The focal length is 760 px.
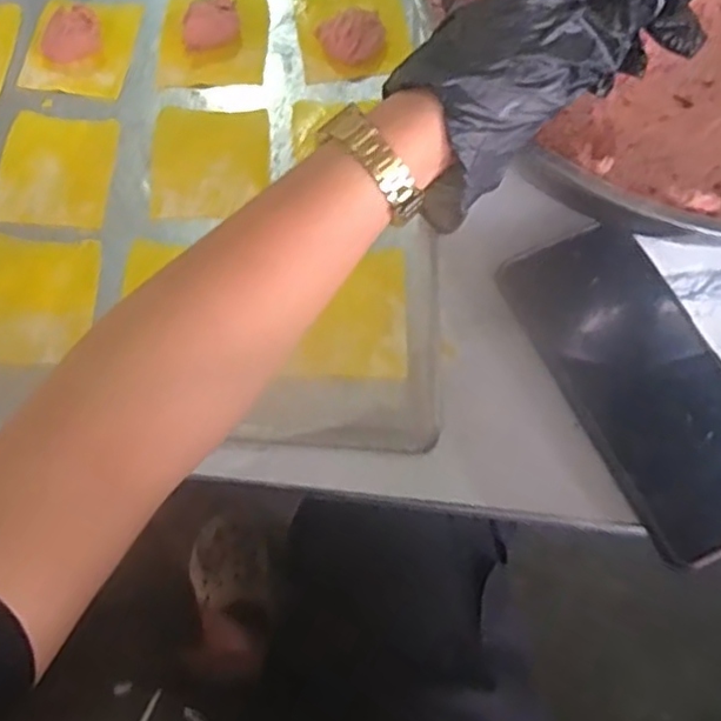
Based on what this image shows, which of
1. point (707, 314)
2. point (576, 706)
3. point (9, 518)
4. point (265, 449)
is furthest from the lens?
point (576, 706)

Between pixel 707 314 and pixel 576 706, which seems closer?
pixel 707 314

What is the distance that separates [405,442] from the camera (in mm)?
408

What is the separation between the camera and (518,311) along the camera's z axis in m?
0.435

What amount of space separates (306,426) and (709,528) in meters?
0.197

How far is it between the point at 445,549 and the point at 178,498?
578mm

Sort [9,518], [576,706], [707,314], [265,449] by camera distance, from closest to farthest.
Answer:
[9,518] → [265,449] → [707,314] → [576,706]

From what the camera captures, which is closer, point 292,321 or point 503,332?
point 292,321

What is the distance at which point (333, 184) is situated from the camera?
29.4 cm

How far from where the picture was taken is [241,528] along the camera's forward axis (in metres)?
1.042

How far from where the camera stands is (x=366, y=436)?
0.407m

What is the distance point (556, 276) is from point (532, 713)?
28.5 centimetres

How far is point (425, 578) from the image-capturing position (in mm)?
569

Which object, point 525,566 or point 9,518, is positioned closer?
point 9,518

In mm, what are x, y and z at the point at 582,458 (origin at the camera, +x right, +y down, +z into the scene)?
(109, 47, 419)

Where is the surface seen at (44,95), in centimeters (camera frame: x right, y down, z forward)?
(-21.1, -17.6, 46.4)

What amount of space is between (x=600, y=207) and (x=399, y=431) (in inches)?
6.43

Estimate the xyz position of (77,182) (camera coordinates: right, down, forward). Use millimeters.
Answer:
(-179, -111, 448)

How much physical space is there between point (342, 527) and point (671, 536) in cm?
25.8

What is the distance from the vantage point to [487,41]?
291 millimetres

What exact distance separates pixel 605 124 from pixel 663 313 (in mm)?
109

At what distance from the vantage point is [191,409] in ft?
0.969

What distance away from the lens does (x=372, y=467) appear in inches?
15.98
